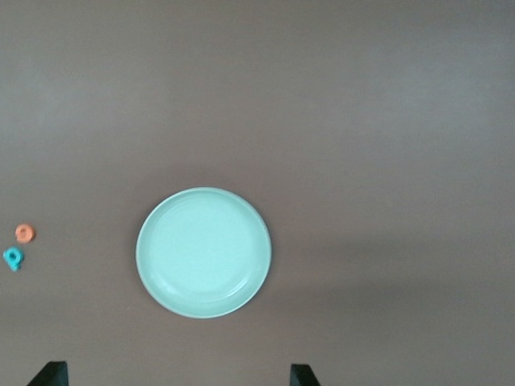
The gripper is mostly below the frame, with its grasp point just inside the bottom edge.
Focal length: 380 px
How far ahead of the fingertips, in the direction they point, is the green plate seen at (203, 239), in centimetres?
approximately 41.2 cm
